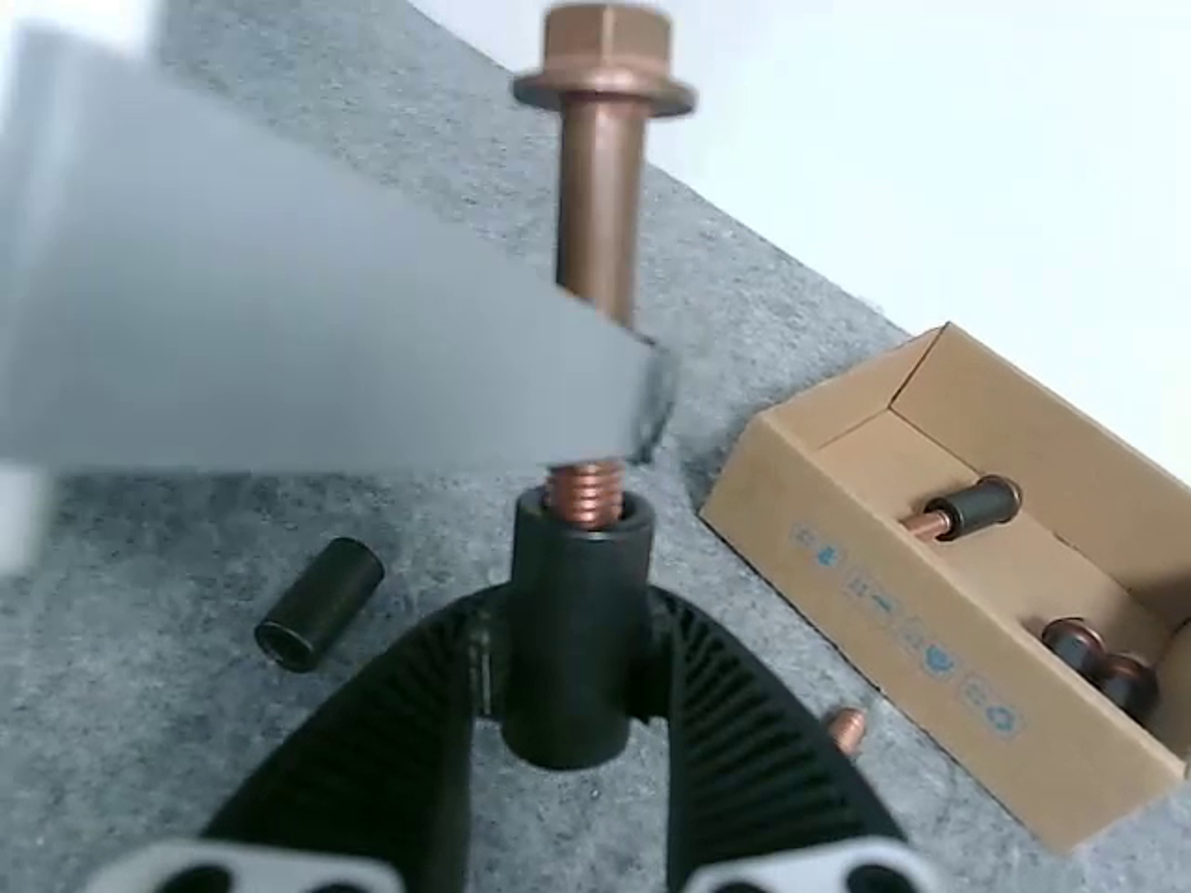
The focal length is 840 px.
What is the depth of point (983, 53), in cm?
39.9
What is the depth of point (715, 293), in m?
0.435
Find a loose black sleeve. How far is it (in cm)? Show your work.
Position in the image: (321, 599)
Edges: (275, 660), (364, 546)
Size in the image = √((364 - 275)² + (660 - 546)²) = 145 px
Physical size ≈ 3.7 cm
Depth = focal length × physical size / size in the image = 840 × 3.7 / 145 = 21.4 cm
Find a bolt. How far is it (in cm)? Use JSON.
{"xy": [600, 177], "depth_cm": 9.4}
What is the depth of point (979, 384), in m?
0.365
